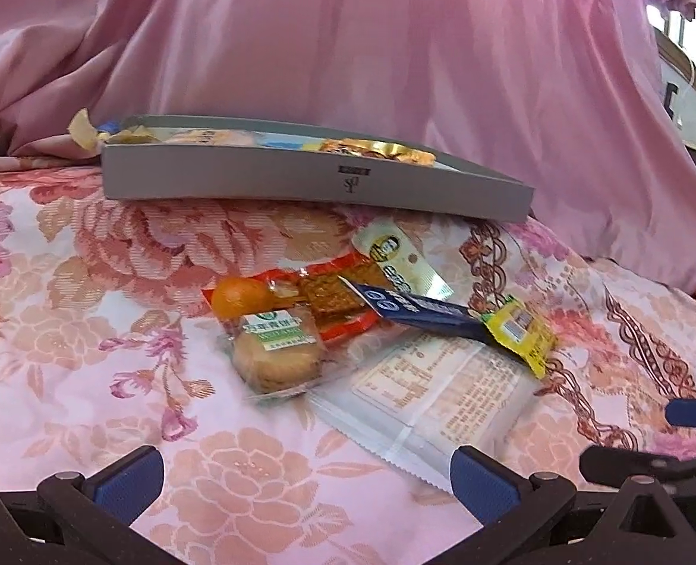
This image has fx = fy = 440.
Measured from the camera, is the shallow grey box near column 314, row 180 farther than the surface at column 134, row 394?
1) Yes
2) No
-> 1
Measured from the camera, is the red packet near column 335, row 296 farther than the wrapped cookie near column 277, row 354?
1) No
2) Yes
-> 2
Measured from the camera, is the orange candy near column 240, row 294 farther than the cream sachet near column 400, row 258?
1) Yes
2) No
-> 2
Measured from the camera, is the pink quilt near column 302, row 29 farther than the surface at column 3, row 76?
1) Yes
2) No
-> 1
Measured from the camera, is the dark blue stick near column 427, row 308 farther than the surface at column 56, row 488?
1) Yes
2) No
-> 1
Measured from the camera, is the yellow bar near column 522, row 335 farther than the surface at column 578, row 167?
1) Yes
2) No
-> 2
